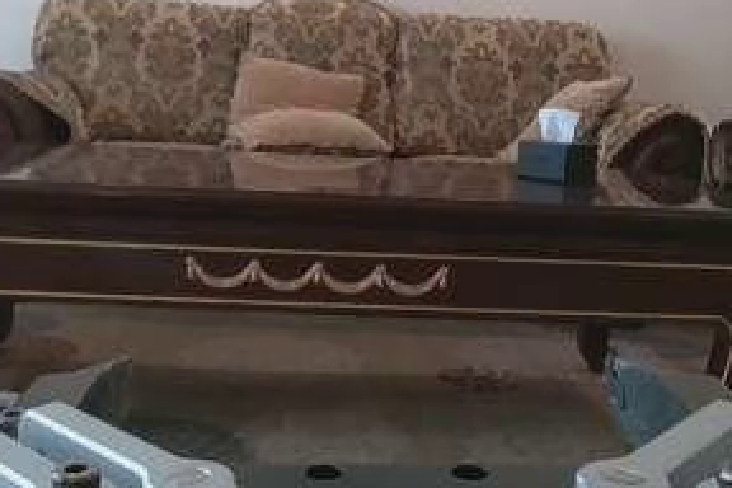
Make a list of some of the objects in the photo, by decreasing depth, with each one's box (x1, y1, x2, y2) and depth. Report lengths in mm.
- beige pillow: [231, 56, 366, 122]; 3416 mm
- beige pillow: [501, 76, 633, 163]; 3077 mm
- beige pillow: [226, 109, 391, 155]; 2929 mm
- black tissue box: [516, 140, 597, 186]; 2047 mm

